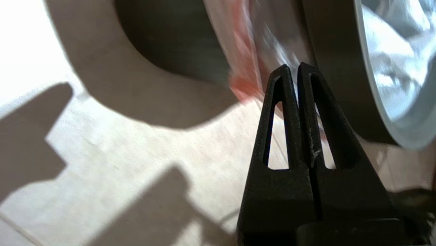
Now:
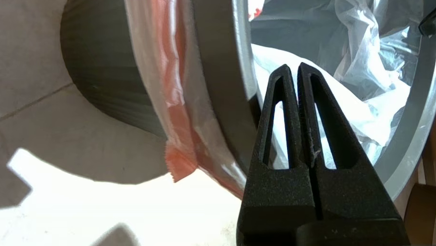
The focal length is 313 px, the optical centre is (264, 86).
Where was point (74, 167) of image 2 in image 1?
[133, 113]
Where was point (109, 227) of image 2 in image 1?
[165, 166]
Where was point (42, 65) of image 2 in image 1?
[99, 20]
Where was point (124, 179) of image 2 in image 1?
[175, 124]
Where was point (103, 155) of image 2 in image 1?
[156, 103]
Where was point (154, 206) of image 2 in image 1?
[203, 150]
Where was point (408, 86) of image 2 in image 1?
out of view
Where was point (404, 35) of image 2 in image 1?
out of view
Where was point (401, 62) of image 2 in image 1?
out of view
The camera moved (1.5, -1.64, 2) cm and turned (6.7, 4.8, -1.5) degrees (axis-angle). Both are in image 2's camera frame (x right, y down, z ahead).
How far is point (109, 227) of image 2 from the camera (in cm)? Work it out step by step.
In image 1: (165, 166)
Lens distortion: small
Without the rotation = (165, 166) rotated by (-6.7, -4.8, 1.5) degrees = (128, 206)
Parallax in y = 206 - 227 = -21 px
Pixels from centre = 206 - 86 = 120 px
Depth = (focal length × move down - pixels from centre × move ahead) / parallax = (313 × (-1.64) - 120 × 2) / (-21) = (-513.32 - 240) / (-21) = -753.32 / (-21) = 35.9 cm
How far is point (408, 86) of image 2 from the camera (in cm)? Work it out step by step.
In image 1: out of view, so can't triangulate
Depth ≈ 27.6 cm
